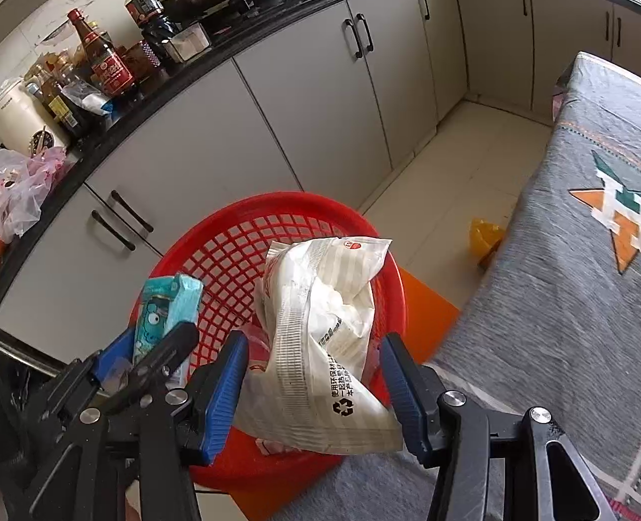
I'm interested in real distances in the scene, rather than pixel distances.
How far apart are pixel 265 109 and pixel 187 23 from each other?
0.395 metres

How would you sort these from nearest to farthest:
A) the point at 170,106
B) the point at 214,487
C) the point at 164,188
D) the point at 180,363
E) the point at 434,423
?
the point at 434,423
the point at 214,487
the point at 180,363
the point at 170,106
the point at 164,188

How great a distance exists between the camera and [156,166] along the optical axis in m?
0.528

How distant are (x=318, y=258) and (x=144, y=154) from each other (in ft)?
1.741

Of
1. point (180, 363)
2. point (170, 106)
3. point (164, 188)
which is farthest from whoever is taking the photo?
point (164, 188)

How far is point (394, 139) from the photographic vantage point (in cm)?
105.4

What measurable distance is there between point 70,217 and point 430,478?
0.643 meters

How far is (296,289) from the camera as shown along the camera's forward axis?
0.126m

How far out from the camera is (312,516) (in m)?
0.108

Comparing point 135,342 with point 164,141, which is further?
point 164,141

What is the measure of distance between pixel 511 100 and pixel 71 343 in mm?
1932

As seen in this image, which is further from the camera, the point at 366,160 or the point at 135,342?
the point at 366,160

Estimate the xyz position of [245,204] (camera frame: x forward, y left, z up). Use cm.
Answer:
(23.5, 5.9, 4.4)

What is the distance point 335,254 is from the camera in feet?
0.474

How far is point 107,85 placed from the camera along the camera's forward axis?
1.633ft

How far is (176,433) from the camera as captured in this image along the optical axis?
0.062m

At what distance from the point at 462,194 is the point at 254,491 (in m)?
1.145

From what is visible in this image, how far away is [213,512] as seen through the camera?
0.682 meters

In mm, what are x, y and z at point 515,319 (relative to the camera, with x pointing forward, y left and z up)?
(128, -97, -29)

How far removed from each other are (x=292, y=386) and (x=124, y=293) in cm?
66.1

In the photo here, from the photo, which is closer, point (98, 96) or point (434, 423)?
point (434, 423)

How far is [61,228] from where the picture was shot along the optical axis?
428 mm

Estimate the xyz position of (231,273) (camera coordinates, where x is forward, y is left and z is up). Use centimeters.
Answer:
(27.4, 8.2, -1.2)
